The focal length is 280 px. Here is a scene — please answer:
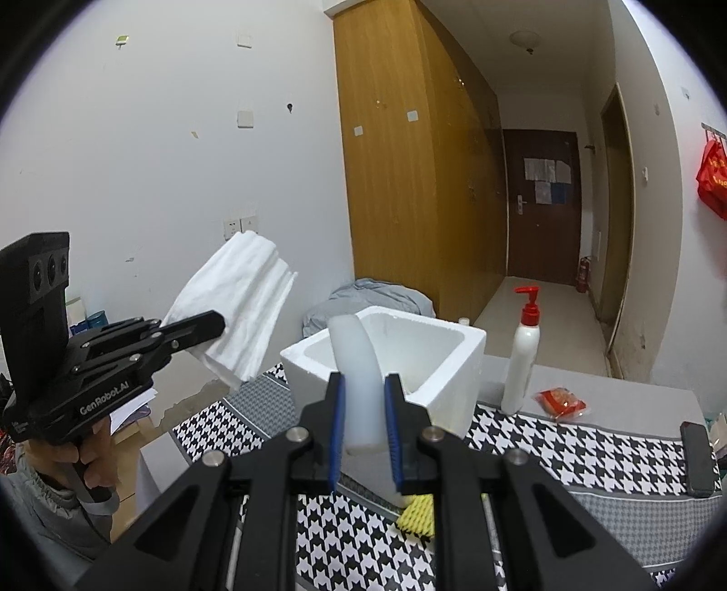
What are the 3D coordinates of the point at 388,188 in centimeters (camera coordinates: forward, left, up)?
(145.5, -13.9, 67.7)

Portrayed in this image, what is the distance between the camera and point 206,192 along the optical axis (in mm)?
954

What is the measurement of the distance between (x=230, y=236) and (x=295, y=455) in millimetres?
1224

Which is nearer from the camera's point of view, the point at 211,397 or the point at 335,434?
the point at 335,434

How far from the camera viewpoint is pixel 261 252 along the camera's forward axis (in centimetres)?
21.1

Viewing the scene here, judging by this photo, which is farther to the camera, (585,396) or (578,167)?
(578,167)

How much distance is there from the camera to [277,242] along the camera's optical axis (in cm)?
130.3

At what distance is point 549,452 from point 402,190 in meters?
1.407

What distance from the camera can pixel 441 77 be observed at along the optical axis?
1.216 meters

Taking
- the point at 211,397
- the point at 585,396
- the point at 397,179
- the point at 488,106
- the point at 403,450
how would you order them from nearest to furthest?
1. the point at 403,450
2. the point at 585,396
3. the point at 211,397
4. the point at 397,179
5. the point at 488,106

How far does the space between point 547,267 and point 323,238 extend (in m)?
3.101

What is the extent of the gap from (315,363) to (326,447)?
209 mm

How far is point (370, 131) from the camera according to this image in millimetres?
1372

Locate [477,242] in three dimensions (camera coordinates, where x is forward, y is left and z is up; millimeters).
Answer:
(2052, -905, 529)

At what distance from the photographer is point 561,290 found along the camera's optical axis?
9.317 ft

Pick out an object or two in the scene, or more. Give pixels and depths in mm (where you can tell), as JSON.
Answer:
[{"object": "white pump bottle", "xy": [523, 359], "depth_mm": 336}, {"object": "box", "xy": [450, 364], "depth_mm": 256}, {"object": "yellow foam net", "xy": [416, 516]}, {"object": "white foam tube", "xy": [357, 364], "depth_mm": 130}, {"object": "red packet", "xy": [561, 403], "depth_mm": 338}, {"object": "houndstooth-patterned table", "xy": [591, 450]}]

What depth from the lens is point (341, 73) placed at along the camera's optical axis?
1.296 metres

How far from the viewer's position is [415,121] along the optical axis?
1.203 m
